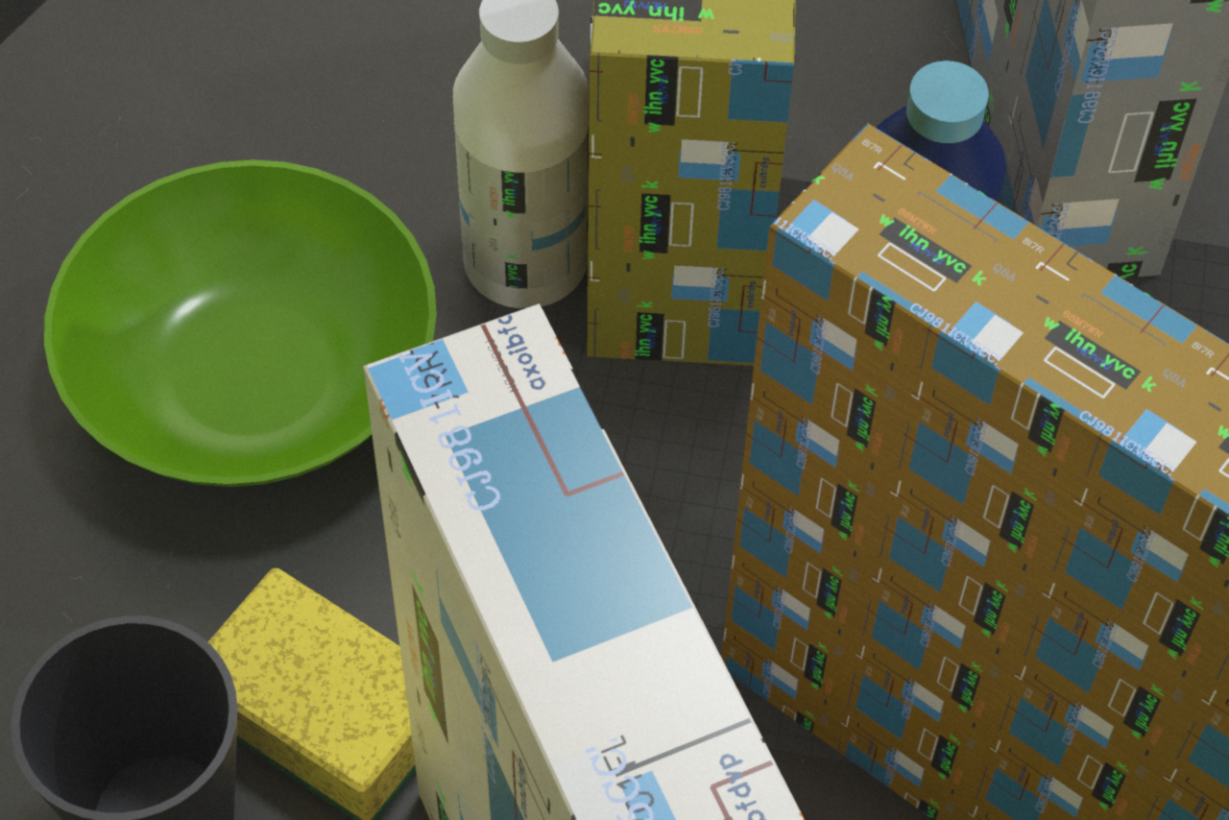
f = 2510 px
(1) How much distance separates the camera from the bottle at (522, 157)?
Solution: 0.988 m.
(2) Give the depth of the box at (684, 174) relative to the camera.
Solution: 0.953 m.
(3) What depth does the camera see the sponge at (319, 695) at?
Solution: 0.940 m.
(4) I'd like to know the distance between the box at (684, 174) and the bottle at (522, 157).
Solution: 0.073 m.
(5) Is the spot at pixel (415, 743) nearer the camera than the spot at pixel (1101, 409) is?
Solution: Nope.
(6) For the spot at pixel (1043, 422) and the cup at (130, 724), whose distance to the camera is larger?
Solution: The cup at (130, 724).
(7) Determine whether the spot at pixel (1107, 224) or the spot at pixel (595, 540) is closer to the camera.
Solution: The spot at pixel (595, 540).
